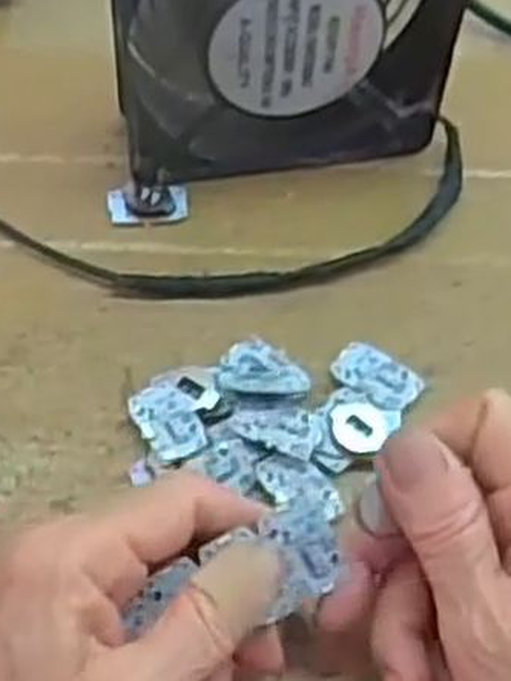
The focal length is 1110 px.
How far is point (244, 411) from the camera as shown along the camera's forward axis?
365 mm

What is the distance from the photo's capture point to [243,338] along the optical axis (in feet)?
1.286

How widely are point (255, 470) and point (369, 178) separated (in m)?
0.139

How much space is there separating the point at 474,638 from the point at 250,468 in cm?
10.7

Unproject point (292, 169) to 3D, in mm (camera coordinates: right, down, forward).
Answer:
(14, -67, 446)

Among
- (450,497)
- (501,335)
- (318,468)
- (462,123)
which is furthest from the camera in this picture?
(462,123)

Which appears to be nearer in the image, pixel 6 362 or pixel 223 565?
pixel 223 565

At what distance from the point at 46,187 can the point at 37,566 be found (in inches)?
7.79

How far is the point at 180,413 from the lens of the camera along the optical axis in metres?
0.367

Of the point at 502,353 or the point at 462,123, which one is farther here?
the point at 462,123

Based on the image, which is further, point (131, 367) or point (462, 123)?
point (462, 123)

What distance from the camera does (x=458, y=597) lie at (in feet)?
0.920

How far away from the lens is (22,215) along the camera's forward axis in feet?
1.380

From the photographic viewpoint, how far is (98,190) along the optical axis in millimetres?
427

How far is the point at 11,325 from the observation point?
1.288ft

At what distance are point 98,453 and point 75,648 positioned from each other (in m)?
0.108

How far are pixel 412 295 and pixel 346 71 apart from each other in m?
0.083

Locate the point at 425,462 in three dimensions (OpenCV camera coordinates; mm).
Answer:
(45, 32, 293)

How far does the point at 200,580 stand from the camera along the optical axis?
28.6cm

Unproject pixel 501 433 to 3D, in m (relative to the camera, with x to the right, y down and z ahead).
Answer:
(0.065, 0.025, 0.296)

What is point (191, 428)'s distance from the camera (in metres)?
0.364

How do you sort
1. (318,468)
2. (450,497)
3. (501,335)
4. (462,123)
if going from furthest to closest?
(462,123) → (501,335) → (318,468) → (450,497)

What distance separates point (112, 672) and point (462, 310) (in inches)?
7.90
